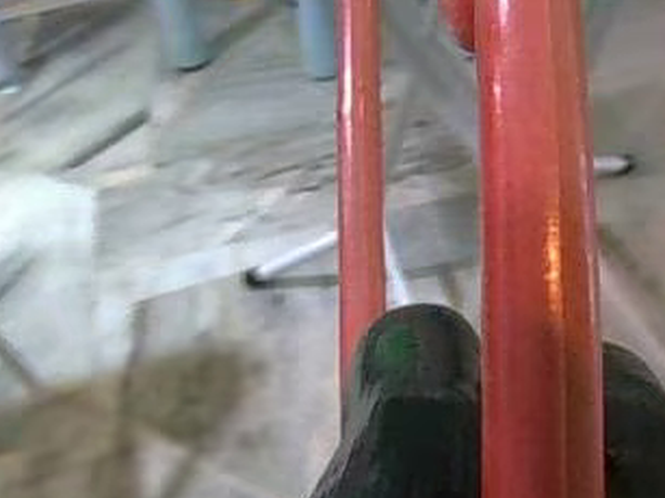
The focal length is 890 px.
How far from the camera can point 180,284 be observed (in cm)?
133.3

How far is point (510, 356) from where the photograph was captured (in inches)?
2.37

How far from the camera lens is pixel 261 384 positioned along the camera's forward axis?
1.14m

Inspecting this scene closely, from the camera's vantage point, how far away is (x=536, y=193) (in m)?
0.06

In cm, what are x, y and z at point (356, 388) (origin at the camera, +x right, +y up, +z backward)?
(0.3, -1.4, -8.6)

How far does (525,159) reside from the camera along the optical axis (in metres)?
0.06

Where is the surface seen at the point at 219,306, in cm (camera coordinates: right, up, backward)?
(-15.5, -8.4, -127.8)

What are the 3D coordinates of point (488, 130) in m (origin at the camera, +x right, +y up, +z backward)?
(0.012, 0.009, -0.066)

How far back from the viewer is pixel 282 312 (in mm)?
1235

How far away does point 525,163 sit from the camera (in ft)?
0.21

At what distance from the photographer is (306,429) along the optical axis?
1.06m

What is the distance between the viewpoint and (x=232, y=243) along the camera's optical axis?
1.39m
